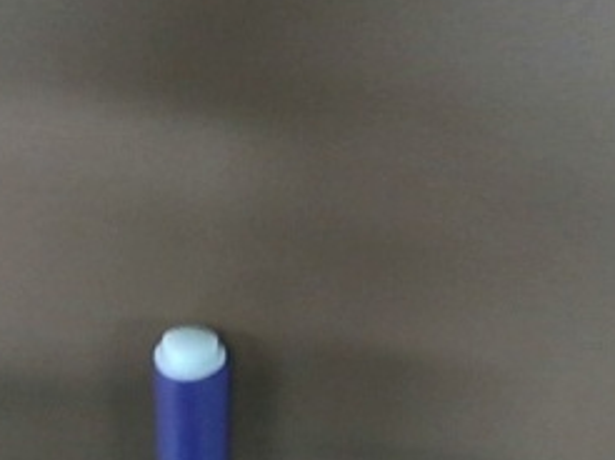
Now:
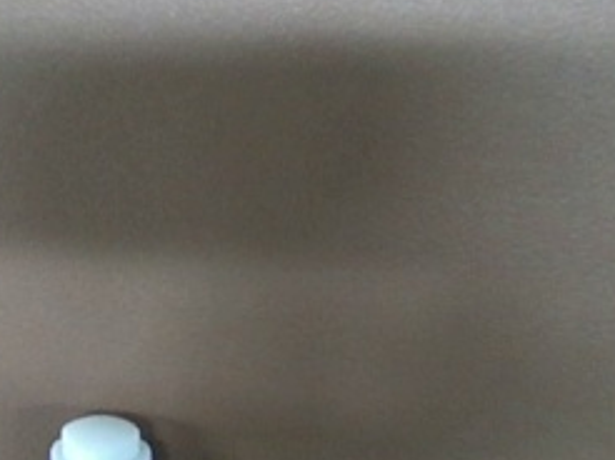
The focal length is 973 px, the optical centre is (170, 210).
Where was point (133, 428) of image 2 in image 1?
[214, 335]
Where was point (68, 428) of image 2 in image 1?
[167, 335]
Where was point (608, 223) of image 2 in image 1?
[566, 211]
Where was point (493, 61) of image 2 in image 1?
[494, 94]
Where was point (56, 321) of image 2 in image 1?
[164, 255]
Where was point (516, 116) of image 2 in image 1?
[506, 133]
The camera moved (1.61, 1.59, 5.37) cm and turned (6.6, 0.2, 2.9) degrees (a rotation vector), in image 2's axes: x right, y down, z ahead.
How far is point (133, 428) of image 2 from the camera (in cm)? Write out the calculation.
Match in image 1: (214, 335)
Lens distortion: small
Corrected for the turn = (214, 335) rotated by (-6.6, -0.2, -2.9) degrees = (221, 449)
Shift in x = 221 - 133 = 88 px
Pixels from centre = 221 - 170 = 51 px
Depth = (focal length × move right - pixels from centre × move ahead) / shift = (973 × 1.61 - 51 × 5.37) / 88 = (1566.53 - 273.87) / 88 = 1292.66 / 88 = 14.7 cm
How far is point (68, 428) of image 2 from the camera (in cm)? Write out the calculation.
Match in image 1: (167, 335)
Lens distortion: small
Corrected for the turn = (167, 335) rotated by (-6.6, -0.2, -2.9) degrees = (173, 451)
Shift in x = 173 - 68 = 105 px
Pixels from centre = 173 - 170 = 3 px
Depth = (focal length × move right - pixels from centre × move ahead) / shift = (973 × 1.61 - 3 × 5.37) / 105 = (1566.53 - 16.11) / 105 = 1550.42 / 105 = 14.8 cm
